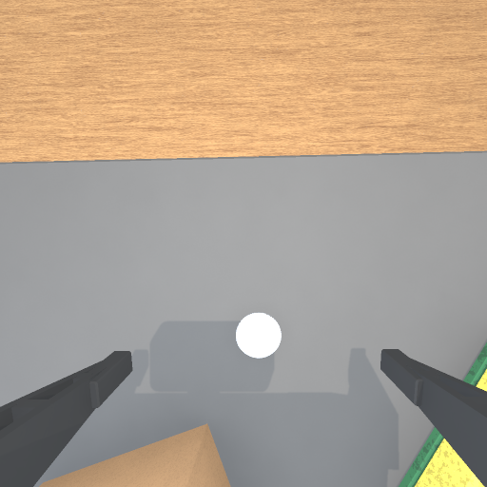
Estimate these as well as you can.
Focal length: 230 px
The separation between the fingertips and the coin measures 2.6 centimeters.
The separation between the fingertips and the surface at (301,167) measures 10.3 centimeters.
